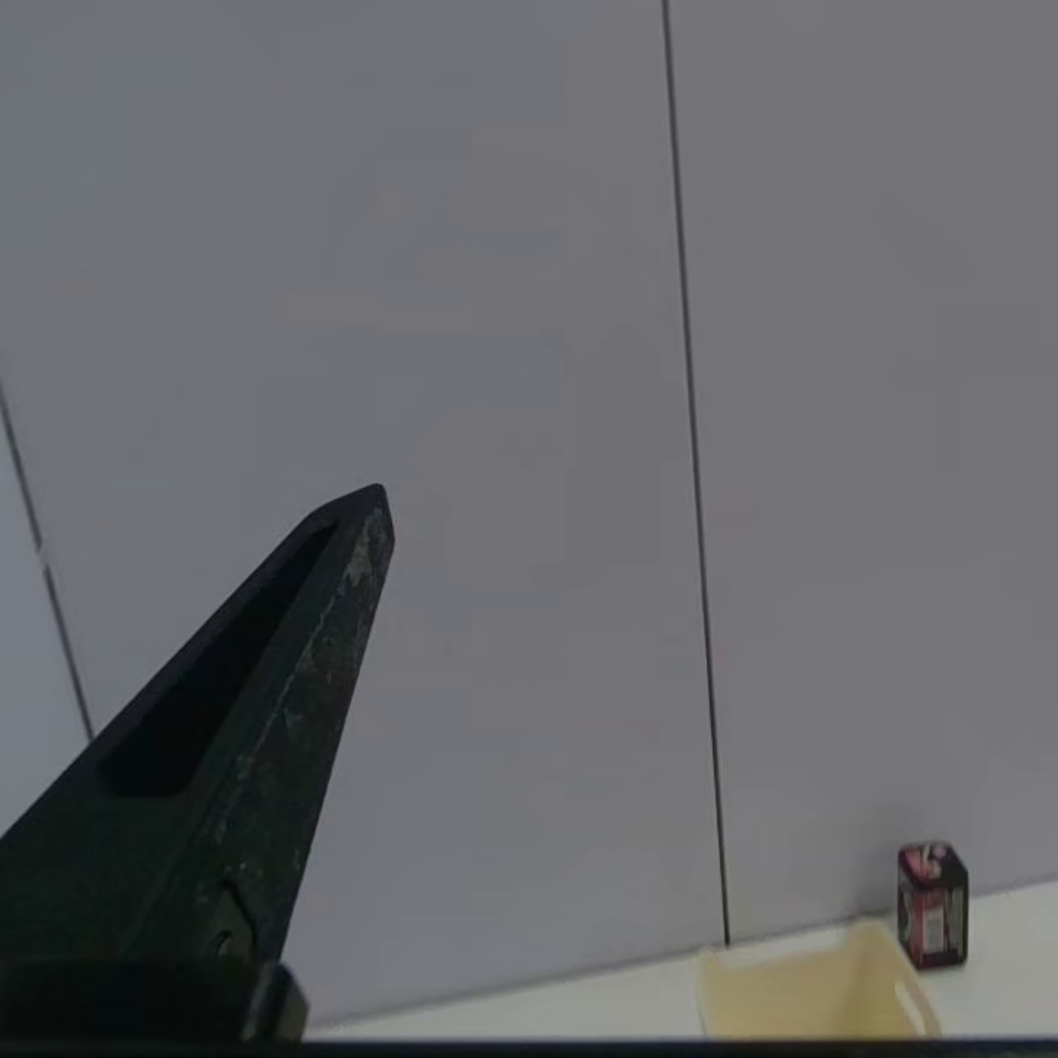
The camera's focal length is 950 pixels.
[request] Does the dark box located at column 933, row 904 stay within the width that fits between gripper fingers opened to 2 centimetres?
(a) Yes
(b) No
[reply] b
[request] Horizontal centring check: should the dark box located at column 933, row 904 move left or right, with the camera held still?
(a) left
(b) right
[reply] a
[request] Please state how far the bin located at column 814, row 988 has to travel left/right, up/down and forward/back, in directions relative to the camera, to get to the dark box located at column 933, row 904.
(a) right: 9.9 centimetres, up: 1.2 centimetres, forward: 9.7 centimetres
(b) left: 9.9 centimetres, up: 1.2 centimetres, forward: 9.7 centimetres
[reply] a
